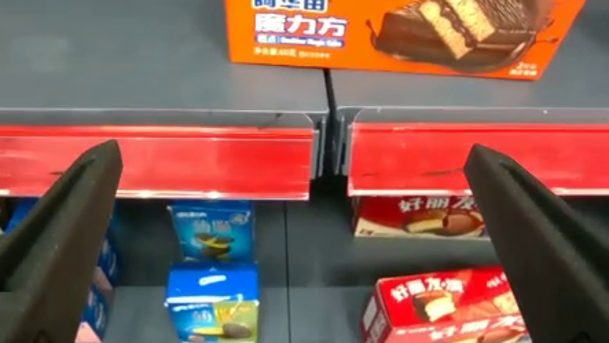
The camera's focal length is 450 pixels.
the spot at pixel (172, 154) range from camera:
10 in.
the spot at pixel (110, 70) distance from viewpoint:
10 in.
camera-to-spot at pixel (288, 138) distance:
10 in.
closer to viewer the spot at pixel (308, 81) vs the spot at pixel (389, 223):
The spot at pixel (308, 81).
camera range to the spot at pixel (492, 40):
10 in.
the spot at pixel (502, 13) distance from viewpoint:
9 in.
estimated 3D distance, the spot at pixel (288, 138) to the spot at pixel (110, 70):
4 in.
